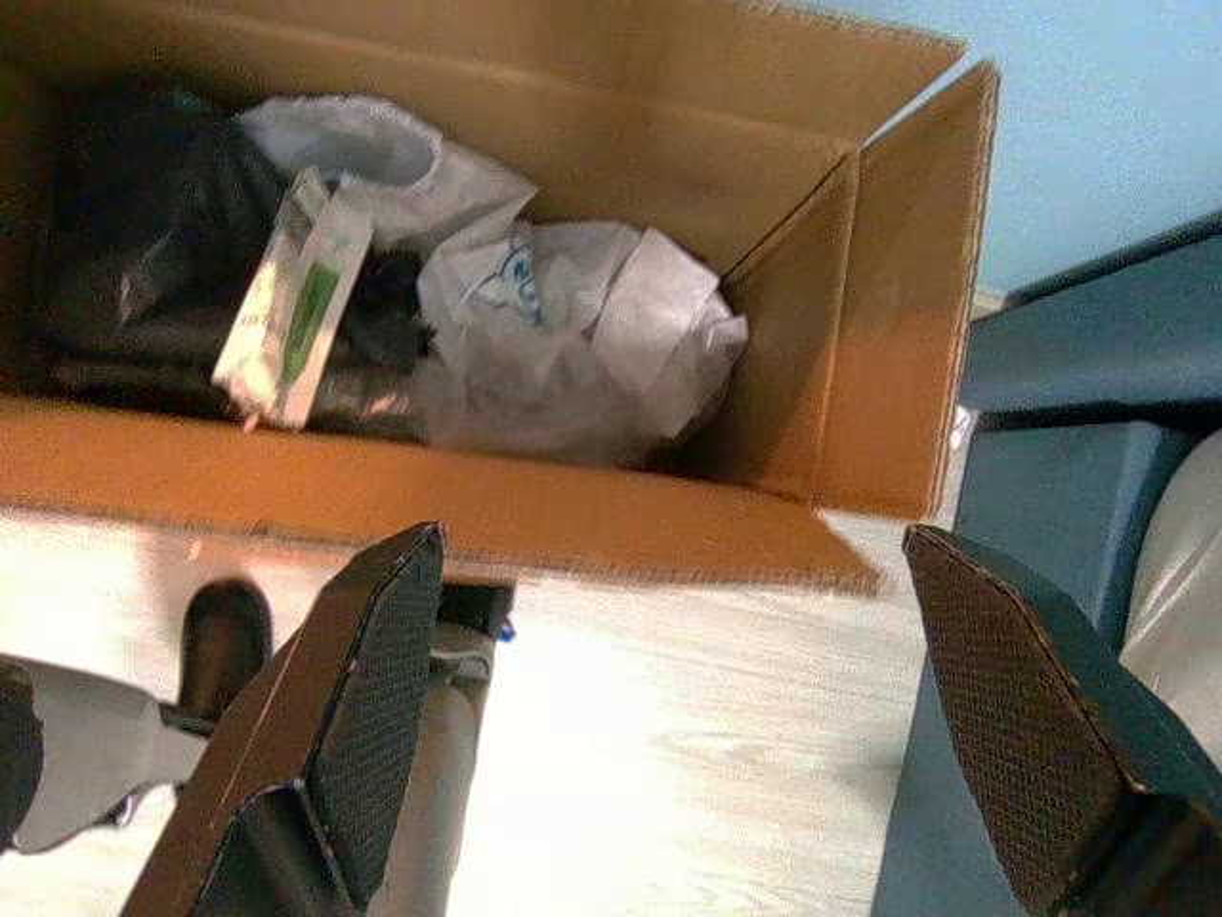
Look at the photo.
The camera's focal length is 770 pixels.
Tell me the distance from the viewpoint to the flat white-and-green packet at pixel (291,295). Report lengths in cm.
37.8
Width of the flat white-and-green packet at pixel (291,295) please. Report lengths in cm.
5.0
